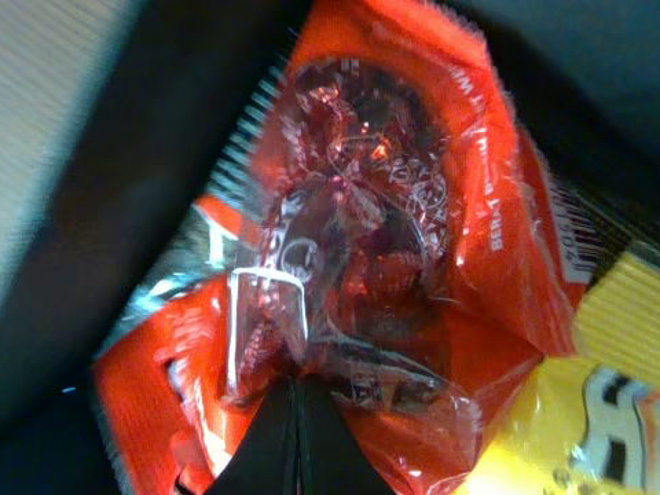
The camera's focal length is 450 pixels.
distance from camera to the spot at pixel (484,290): 5 inches.
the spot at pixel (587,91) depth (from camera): 5 inches.
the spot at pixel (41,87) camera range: 6 inches.
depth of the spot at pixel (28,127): 6 inches.
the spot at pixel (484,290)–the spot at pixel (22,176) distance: 7 inches.
